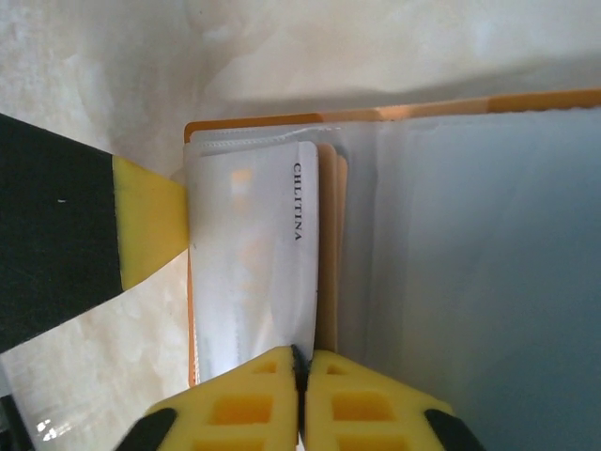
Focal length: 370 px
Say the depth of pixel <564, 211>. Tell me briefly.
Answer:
Roughly 6.8 cm from the viewpoint.
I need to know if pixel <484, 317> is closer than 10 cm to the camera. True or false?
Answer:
True.
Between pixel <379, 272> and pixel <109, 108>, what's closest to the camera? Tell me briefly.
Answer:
That's pixel <379, 272>.
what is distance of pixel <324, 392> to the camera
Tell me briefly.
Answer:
6.9 cm from the camera.
